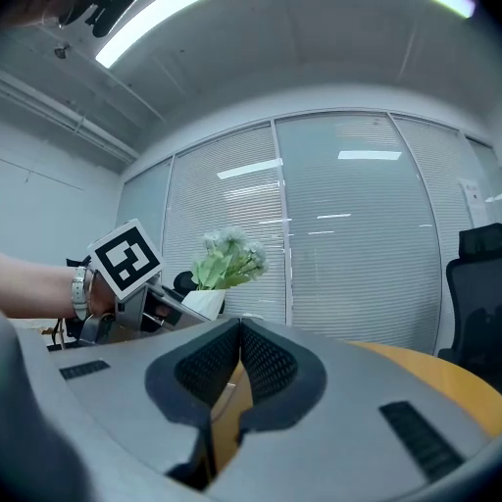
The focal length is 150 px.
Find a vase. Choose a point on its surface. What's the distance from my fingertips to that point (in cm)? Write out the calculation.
Where the fingertips would meet: pixel (233, 317), depth ≈ 10.7 cm
Vase: pixel (206, 302), depth ≈ 21.1 cm
Forward = object depth − fingertip depth = 21.1 − 10.7 = 10.4 cm
Right of the fingertips ≈ -4.7 cm
Down from the fingertips ≈ 2.9 cm
Total distance = √(forward² + right² + down²) = √(10.4² + (-4.7)² + 2.9²) = 11.8 cm
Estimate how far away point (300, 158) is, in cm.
96.2
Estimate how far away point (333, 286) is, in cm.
79.6
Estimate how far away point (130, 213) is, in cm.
161.0
